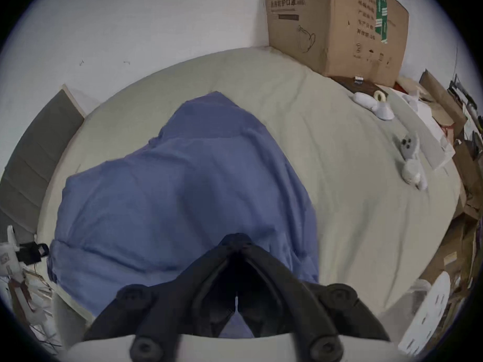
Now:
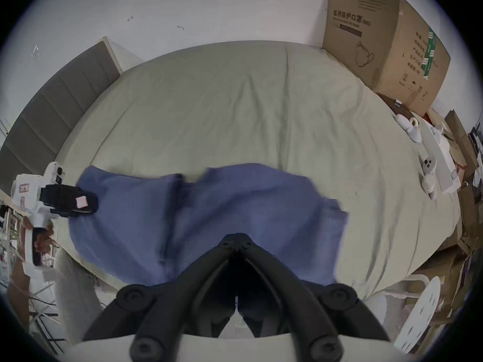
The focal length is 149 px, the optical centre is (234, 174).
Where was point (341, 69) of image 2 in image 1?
[284, 62]
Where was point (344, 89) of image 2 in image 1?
[279, 84]
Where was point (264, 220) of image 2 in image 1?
[152, 271]
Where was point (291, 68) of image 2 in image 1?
[219, 79]
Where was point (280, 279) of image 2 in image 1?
on the gripper
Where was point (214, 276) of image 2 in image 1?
on the gripper
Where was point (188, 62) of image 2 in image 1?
[130, 99]
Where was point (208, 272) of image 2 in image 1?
on the gripper
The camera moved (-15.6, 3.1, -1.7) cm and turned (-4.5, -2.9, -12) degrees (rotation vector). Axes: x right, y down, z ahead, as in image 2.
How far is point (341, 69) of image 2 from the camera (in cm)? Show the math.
In image 1: (284, 62)
Lens distortion: too large to triangulate
Estimated depth ≈ 43.3 cm
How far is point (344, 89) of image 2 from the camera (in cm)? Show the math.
In image 1: (279, 84)
Lens distortion: too large to triangulate
Estimated depth ≈ 33.7 cm
